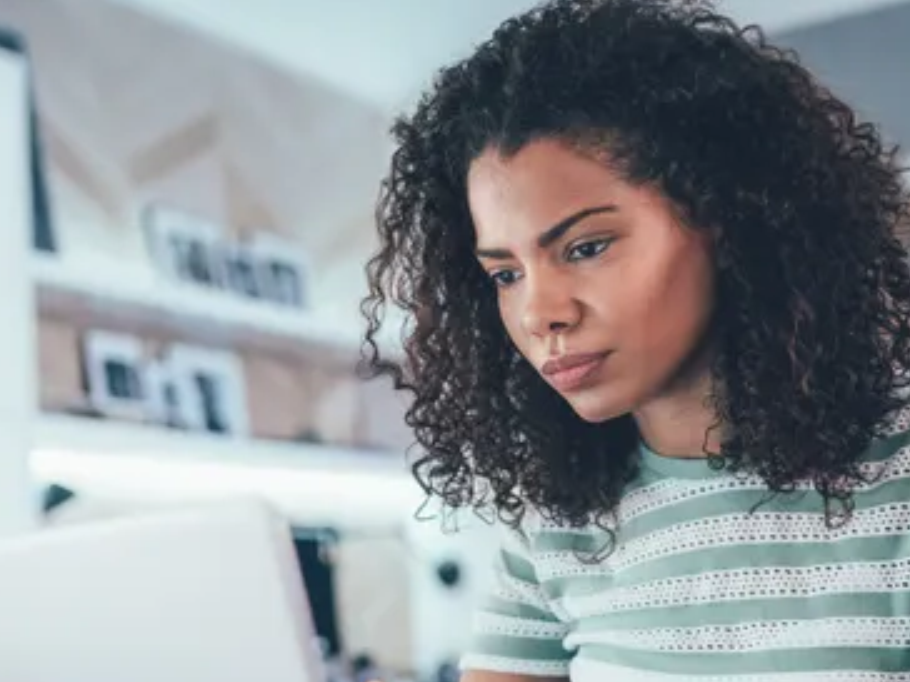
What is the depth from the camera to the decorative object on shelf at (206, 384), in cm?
428.5
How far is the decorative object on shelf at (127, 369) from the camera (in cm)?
405.1
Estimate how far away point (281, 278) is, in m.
4.621
